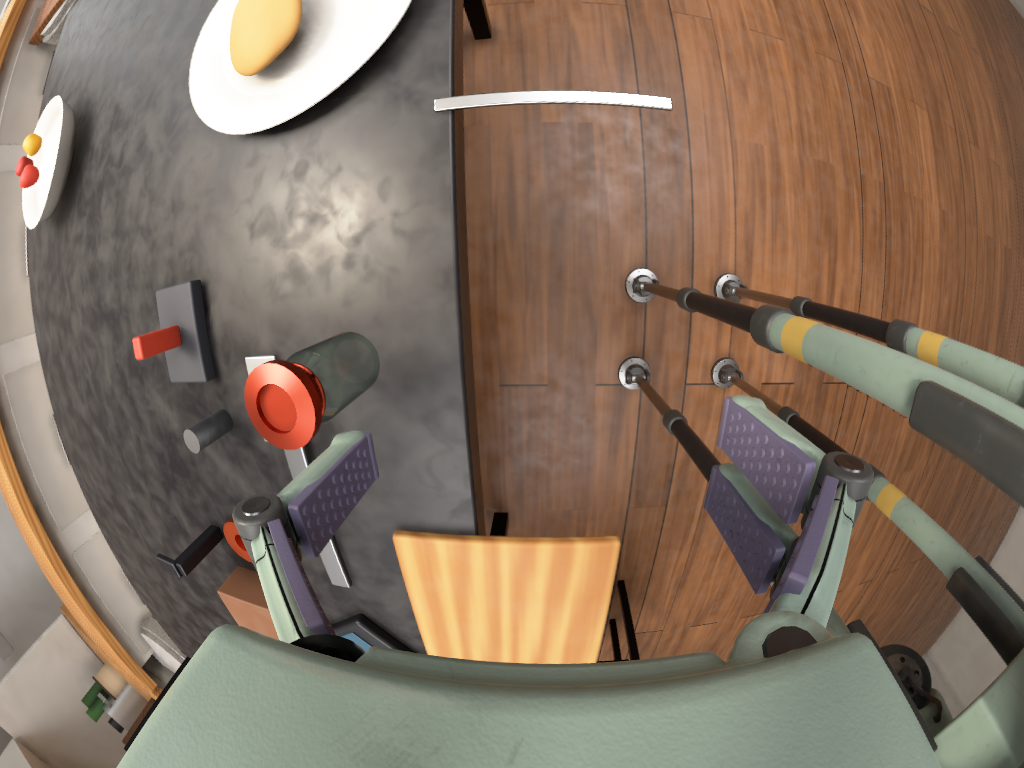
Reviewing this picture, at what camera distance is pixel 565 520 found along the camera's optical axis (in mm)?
1268

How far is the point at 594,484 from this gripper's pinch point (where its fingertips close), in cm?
115.8

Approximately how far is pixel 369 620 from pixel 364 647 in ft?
0.164

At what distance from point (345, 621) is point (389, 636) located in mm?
61

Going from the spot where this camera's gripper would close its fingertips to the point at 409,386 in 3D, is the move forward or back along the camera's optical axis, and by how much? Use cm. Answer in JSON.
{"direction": "forward", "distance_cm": 18.0}

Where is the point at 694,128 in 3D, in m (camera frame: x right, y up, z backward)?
(0.520, 0.728, -0.851)

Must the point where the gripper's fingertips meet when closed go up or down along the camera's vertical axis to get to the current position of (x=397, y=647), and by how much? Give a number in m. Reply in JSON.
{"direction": "down", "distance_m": 0.319}

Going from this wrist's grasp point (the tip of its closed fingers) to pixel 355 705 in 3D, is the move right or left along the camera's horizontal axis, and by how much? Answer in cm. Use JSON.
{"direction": "left", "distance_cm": 2.6}

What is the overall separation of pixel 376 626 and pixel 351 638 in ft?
0.143

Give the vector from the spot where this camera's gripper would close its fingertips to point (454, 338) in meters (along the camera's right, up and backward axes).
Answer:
(-0.055, 0.060, -0.165)

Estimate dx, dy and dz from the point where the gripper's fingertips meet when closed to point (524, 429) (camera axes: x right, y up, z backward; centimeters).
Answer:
(2.7, -11.3, -104.4)

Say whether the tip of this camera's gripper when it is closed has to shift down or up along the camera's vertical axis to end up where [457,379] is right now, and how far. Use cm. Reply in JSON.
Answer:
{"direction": "up", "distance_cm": 2.9}

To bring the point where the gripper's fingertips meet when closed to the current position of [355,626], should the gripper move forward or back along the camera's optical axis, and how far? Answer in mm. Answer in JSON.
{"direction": "forward", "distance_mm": 267}

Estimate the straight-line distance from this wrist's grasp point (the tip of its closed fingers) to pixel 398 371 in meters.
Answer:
0.208

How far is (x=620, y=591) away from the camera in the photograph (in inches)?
50.66

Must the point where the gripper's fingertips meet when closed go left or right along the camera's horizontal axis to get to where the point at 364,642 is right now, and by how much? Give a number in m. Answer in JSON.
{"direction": "left", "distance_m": 0.203}

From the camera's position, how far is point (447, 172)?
0.832 feet

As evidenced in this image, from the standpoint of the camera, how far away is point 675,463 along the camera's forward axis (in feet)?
3.846

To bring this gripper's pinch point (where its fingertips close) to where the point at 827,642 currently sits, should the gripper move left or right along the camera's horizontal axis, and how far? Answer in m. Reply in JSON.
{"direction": "right", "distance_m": 0.026}

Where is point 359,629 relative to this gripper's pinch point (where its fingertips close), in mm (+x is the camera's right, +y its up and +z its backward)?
(-204, -286, -269)
